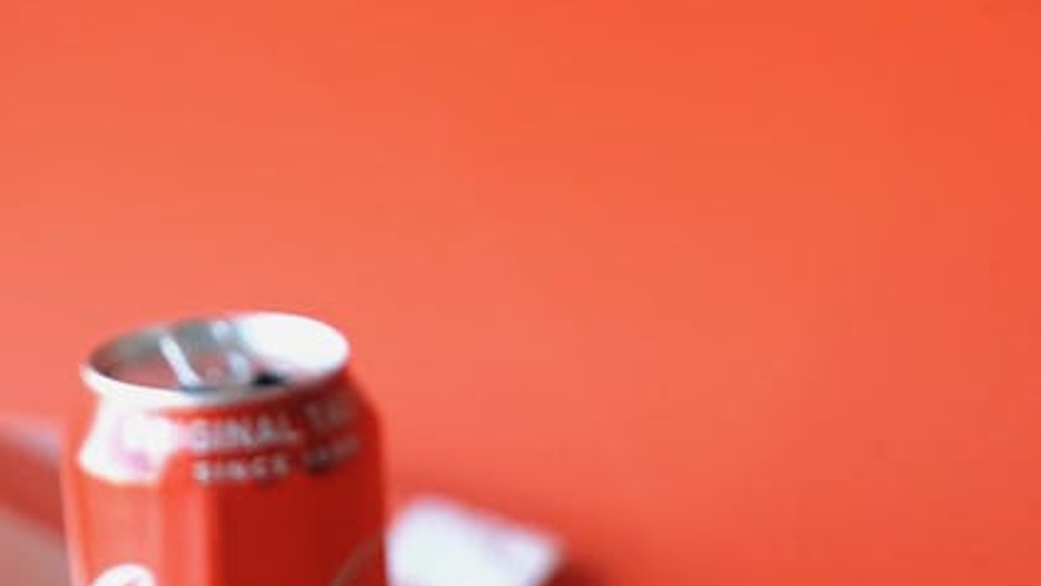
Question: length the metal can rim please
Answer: 5.4 cm

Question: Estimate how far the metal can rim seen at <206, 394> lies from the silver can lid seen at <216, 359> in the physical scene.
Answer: 4.1 cm

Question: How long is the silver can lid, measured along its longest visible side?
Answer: 5.5 cm

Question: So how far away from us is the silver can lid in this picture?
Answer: 75.6 cm

